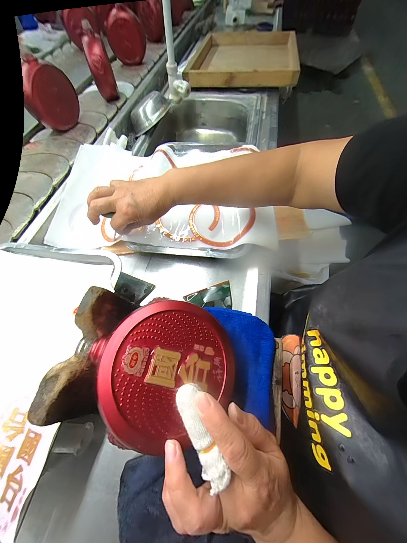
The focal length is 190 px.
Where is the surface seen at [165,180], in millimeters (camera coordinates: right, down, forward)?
(-60, -142, 295)

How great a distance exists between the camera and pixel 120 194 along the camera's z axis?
292 millimetres

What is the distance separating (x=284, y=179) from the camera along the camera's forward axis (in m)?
0.276

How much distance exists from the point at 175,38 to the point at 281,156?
1305 millimetres

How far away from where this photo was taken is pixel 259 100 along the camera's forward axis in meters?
0.646

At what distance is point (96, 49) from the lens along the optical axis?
1.824 ft

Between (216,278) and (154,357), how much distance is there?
0.201 metres

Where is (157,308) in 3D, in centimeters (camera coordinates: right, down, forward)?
(-4.9, 3.9, 20.0)

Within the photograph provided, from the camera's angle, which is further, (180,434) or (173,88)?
(173,88)

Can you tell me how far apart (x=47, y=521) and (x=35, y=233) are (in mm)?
440

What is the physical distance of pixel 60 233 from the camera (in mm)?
416

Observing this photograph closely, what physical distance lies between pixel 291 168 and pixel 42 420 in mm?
388

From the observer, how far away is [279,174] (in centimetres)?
27.3

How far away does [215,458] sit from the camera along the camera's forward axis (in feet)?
0.476

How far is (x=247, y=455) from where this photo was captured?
0.143 m

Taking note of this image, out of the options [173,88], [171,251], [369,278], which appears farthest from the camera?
[173,88]

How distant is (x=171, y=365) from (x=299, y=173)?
29.6 centimetres

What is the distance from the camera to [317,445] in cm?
18.8

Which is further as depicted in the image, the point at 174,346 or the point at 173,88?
the point at 173,88

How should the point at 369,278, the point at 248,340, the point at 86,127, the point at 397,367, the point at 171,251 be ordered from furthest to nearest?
the point at 86,127, the point at 171,251, the point at 248,340, the point at 369,278, the point at 397,367

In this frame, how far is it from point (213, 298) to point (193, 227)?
0.531 ft

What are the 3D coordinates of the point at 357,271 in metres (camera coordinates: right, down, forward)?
(0.172, 0.000, 0.209)

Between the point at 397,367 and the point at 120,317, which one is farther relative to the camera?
the point at 120,317
